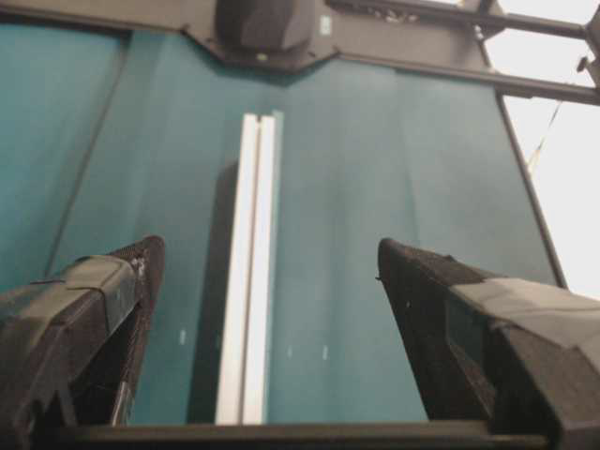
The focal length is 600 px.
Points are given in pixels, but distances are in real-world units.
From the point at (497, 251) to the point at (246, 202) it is 10 inches.
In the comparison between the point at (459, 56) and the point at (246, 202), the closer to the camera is the point at (246, 202).
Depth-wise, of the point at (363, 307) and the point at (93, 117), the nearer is the point at (363, 307).
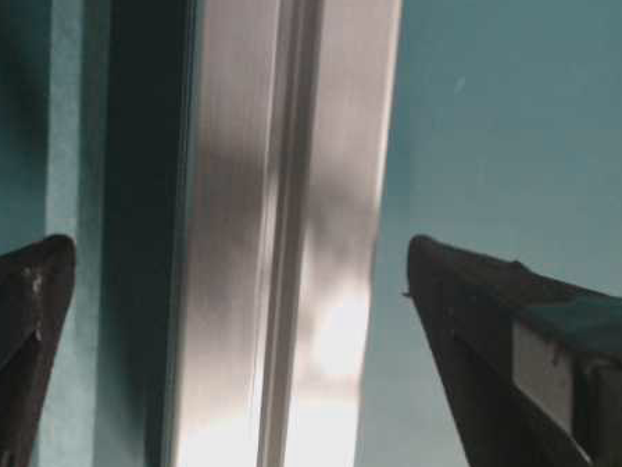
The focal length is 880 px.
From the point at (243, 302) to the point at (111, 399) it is 3 inches.
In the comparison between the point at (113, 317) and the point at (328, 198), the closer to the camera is the point at (328, 198).
